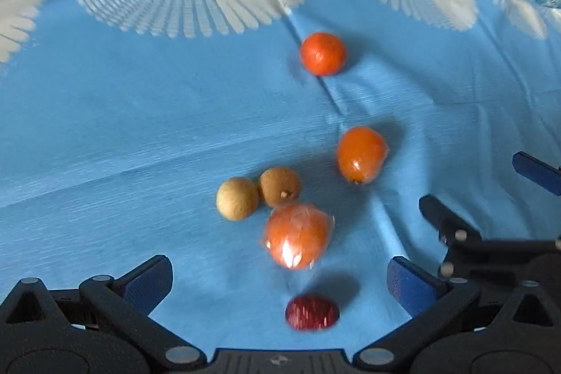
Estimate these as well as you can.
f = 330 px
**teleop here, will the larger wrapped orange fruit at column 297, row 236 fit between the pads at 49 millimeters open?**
Yes.

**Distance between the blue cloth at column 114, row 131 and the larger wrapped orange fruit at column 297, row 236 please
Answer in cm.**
About 14 centimeters.

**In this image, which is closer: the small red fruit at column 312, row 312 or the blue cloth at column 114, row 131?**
The small red fruit.

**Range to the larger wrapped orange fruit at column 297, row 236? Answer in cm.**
About 17 centimeters.

